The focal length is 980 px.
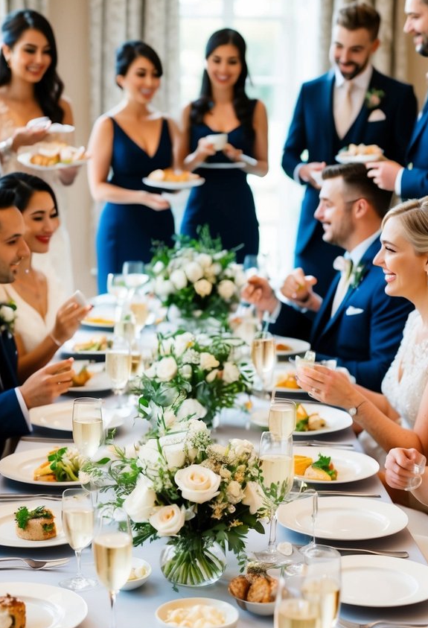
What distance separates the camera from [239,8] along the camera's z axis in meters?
7.01

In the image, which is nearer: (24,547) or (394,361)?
(24,547)

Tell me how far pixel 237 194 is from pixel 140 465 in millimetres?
4212

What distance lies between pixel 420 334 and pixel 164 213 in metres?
2.97

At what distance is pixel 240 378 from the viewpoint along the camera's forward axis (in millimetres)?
2465

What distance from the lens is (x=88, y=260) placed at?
6.78m

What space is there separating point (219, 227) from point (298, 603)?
182 inches

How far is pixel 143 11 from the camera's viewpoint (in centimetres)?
650

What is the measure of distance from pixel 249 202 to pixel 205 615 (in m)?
4.41

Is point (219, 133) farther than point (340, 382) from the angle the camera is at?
Yes

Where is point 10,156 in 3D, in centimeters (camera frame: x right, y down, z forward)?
(-99, -77, 480)

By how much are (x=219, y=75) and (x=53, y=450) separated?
3596 millimetres

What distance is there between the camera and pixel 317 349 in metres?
3.75

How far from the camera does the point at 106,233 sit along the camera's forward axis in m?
5.52

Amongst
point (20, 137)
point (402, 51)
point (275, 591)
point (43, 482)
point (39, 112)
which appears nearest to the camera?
point (275, 591)

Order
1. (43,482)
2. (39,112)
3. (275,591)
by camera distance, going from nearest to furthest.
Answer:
(275,591) → (43,482) → (39,112)

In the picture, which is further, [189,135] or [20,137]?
[189,135]

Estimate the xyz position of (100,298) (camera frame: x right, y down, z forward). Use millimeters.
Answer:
(-531, -73, 4583)

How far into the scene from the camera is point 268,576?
1.63 m

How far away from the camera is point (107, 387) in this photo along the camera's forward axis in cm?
301

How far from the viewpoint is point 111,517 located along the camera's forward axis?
1.44m

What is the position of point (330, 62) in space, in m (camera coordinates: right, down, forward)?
(0.76, -1.64, 6.51)

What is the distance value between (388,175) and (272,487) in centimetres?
279
